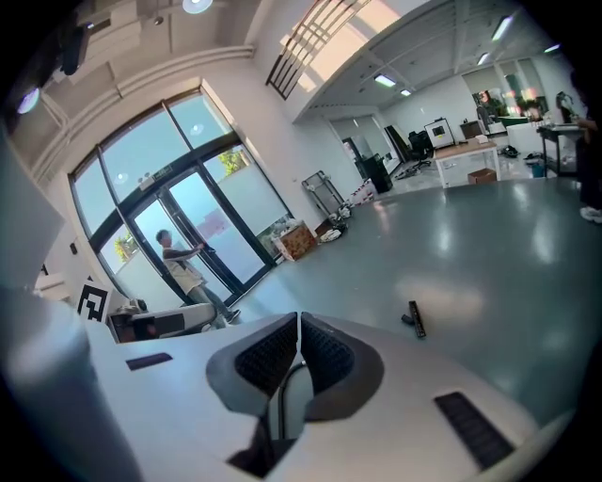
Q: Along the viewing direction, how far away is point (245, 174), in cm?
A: 250.8 centimetres
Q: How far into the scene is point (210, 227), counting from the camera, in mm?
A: 2234 millimetres
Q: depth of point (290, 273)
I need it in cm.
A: 221.7 centimetres
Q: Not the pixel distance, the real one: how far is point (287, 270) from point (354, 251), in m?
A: 1.172 metres
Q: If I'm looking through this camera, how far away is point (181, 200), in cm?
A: 196.2 centimetres
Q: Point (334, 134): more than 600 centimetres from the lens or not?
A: No
